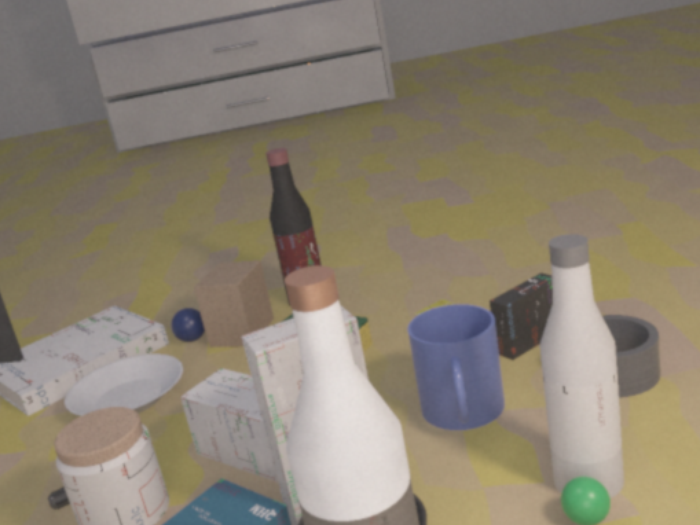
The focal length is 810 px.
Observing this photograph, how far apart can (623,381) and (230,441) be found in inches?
15.98

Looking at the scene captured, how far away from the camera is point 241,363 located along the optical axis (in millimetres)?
1061

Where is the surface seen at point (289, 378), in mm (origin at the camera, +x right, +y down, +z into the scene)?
(-50, 96, 673)

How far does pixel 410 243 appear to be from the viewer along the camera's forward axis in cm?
135.7

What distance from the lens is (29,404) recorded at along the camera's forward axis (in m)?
1.029

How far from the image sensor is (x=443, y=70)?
9.503 ft

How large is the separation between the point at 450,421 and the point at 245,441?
209mm

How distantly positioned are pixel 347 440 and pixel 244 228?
44.75 inches

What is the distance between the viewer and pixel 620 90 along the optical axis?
212.3cm

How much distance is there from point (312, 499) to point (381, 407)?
0.072 m

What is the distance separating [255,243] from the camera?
1.500 m

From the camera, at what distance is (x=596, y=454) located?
684 millimetres

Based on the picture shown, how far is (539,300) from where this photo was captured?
953 mm

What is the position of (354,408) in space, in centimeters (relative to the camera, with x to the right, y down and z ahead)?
(0.3, 8.9, 49.6)

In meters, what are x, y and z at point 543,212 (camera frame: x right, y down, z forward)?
(0.329, -0.085, 1.384)

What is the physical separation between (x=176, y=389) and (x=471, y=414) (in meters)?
0.395

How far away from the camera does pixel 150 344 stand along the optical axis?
1138 mm
